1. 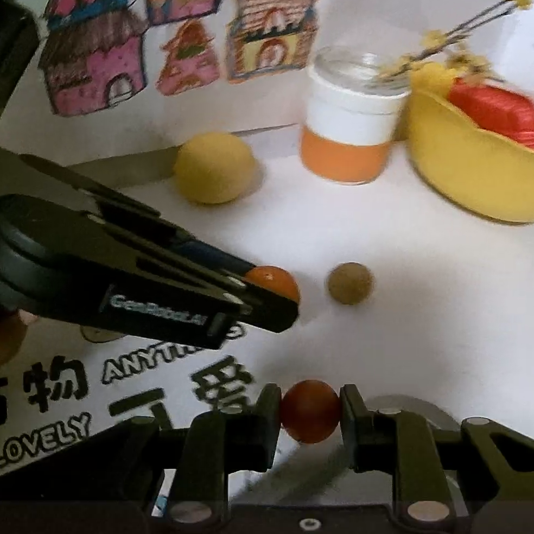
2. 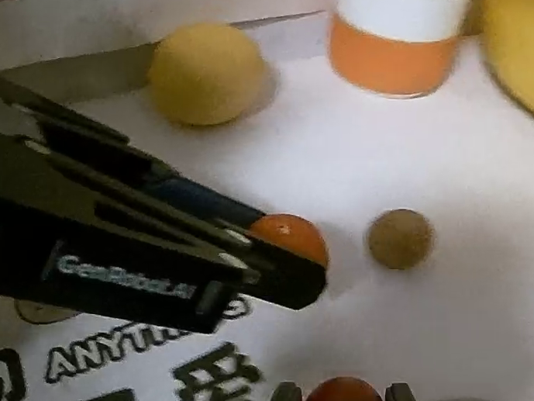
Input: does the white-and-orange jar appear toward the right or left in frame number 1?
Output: right
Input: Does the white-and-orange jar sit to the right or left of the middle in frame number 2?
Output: right
